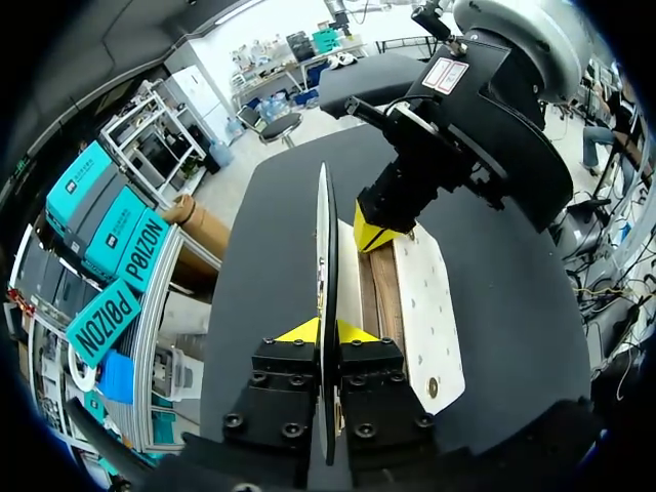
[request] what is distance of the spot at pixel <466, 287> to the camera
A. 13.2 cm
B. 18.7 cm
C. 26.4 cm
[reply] C. 26.4 cm
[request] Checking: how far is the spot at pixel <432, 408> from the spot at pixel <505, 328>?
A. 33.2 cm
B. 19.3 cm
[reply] B. 19.3 cm
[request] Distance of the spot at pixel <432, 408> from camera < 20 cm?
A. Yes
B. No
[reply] A. Yes
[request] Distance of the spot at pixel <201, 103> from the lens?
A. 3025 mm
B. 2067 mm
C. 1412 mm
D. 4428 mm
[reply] A. 3025 mm
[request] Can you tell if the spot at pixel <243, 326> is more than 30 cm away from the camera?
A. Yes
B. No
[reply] A. Yes
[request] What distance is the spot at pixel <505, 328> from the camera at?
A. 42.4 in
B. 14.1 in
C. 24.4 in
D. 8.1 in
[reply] D. 8.1 in
